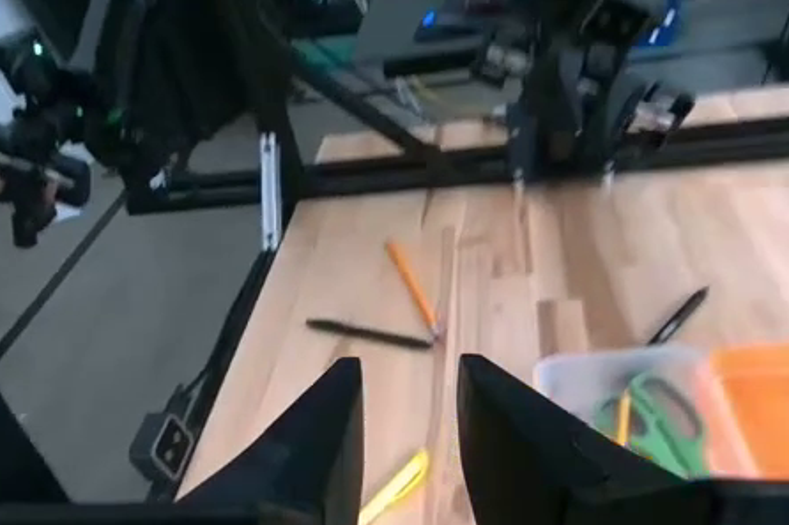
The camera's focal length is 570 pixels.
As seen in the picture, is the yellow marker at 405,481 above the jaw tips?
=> no
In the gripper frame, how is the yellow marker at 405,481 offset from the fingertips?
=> right by 1.2in, down by 10.1in, forward by 11.0in
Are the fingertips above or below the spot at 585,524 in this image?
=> above
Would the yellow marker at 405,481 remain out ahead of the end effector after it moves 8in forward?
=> yes
